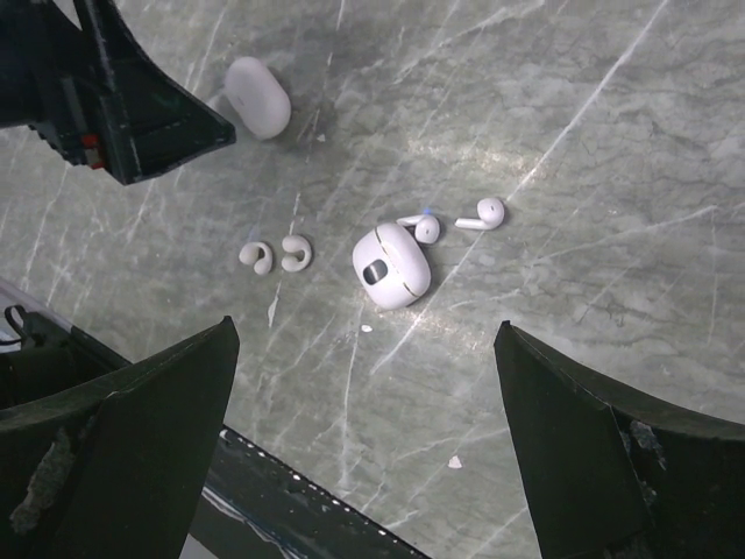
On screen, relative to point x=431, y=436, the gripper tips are higher.
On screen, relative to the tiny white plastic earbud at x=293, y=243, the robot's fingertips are lower.
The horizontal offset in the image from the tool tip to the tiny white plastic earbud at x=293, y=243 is 6.1 cm left.
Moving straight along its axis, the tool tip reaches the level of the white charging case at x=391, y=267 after 10.8 cm.
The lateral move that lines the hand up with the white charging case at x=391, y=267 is 1.1 cm right.
